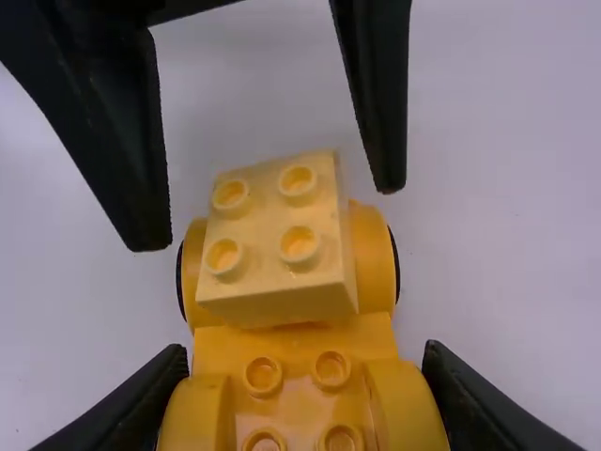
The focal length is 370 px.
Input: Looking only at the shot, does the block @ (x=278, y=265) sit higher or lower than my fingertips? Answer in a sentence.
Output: In the shot, the block @ (x=278, y=265) appears higher than the fingertips.
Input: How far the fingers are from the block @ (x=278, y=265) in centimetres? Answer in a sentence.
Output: Right now, the block @ (x=278, y=265) is 3.3cm from the gripper tips.
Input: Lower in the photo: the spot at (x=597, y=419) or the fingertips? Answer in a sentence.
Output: The spot at (x=597, y=419) is lower in the photo.
